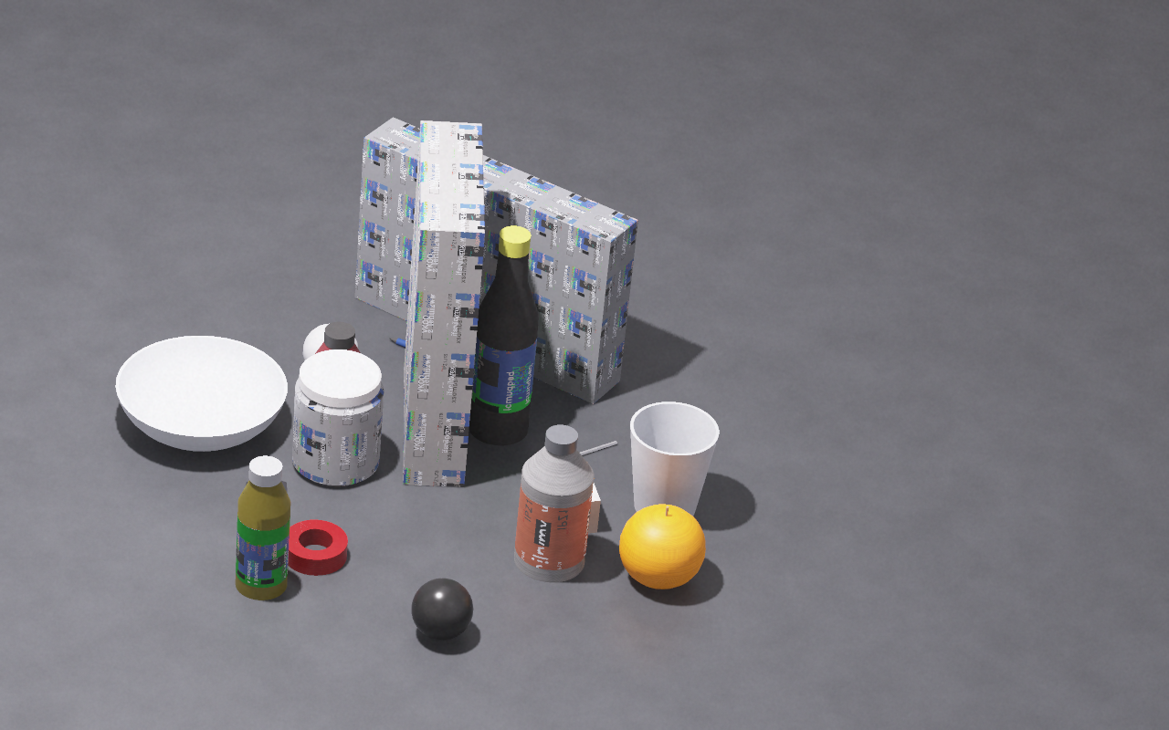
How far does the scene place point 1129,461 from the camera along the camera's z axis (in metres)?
3.48

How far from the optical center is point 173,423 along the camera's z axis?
3388mm

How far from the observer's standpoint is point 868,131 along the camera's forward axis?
3954 millimetres

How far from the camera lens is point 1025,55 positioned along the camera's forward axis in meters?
4.13

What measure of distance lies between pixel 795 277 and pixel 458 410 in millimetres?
547

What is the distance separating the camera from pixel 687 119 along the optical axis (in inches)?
155.17

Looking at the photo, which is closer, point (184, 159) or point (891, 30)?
point (184, 159)

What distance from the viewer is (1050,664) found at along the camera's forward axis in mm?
3210

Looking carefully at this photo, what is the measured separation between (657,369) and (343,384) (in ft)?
1.30

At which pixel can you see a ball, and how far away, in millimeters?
(442,609), 3128 millimeters

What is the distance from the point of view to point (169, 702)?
306.5 cm

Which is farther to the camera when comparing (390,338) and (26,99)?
(26,99)

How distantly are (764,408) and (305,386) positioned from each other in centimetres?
49.8

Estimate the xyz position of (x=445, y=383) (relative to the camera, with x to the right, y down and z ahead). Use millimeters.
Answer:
(-132, 18, 3278)

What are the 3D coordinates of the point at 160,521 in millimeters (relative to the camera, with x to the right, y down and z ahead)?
(-402, 148, 3270)

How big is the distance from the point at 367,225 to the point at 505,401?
0.28 m

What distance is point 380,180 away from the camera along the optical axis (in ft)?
11.47

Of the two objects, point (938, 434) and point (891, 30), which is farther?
point (891, 30)
